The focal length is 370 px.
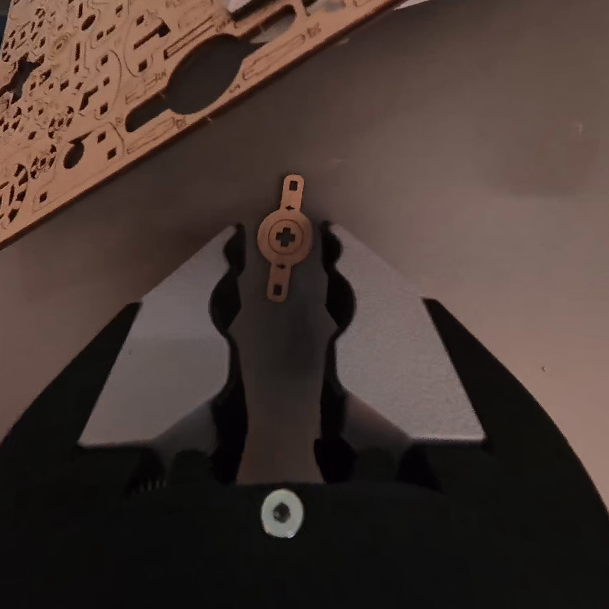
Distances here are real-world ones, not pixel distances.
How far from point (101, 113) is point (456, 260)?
0.452 ft

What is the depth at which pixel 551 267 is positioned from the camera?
5.74 inches

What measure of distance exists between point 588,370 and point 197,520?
0.150 metres

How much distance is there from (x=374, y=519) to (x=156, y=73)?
0.114 m

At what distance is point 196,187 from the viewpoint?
0.525 ft

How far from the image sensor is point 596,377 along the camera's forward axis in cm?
14.5

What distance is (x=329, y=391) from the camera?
77 mm

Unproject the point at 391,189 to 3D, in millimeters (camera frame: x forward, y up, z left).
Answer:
(151, 50, -36)

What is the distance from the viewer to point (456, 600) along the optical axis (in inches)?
1.91

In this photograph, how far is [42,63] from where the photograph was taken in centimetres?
12.6

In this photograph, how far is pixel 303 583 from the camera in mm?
49

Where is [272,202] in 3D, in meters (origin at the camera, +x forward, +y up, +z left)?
(0.156, 0.046, 0.015)

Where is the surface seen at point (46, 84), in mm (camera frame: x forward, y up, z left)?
(122, 82, 95)

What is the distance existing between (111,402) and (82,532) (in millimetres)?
24

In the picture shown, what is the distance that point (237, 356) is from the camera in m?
0.081

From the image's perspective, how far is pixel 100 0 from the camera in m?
0.116

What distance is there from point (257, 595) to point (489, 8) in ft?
0.678
